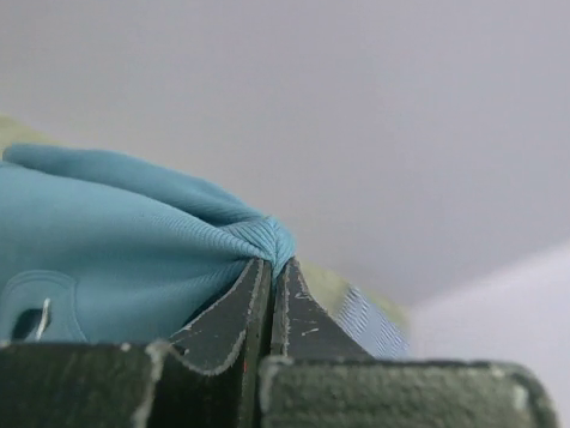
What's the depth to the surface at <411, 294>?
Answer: 42.3 inches
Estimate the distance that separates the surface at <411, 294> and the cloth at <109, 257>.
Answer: 39.1 inches
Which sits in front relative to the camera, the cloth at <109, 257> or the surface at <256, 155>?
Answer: the cloth at <109, 257>
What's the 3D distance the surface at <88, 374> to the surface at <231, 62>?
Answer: 23.5 inches
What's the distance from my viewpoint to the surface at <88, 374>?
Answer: 1.3 inches
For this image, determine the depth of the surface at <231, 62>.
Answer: 23.3 inches
